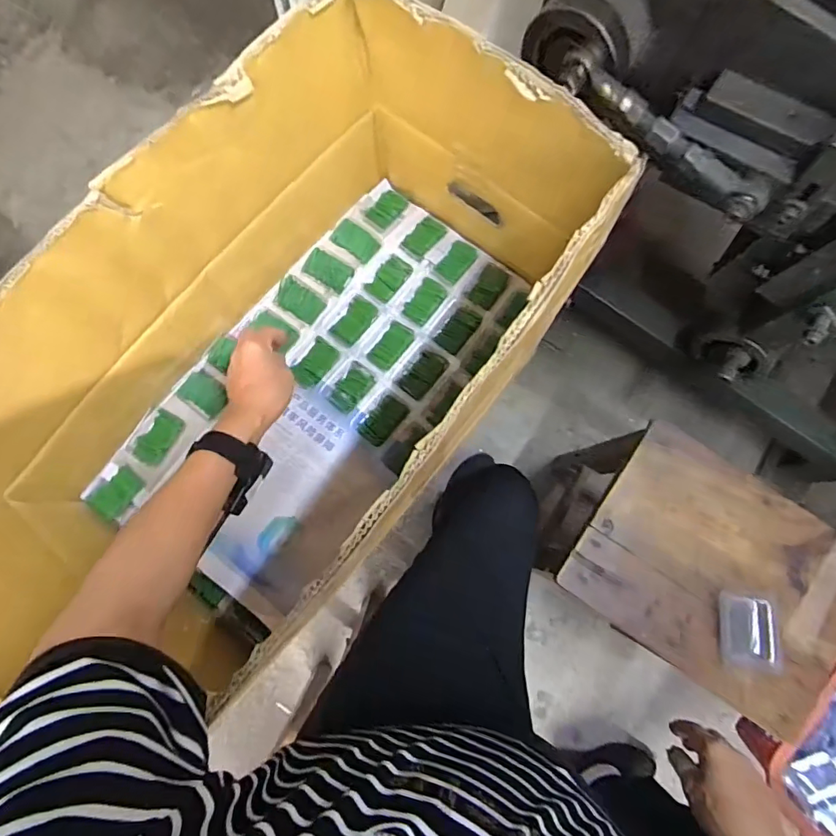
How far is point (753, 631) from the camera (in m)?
0.57
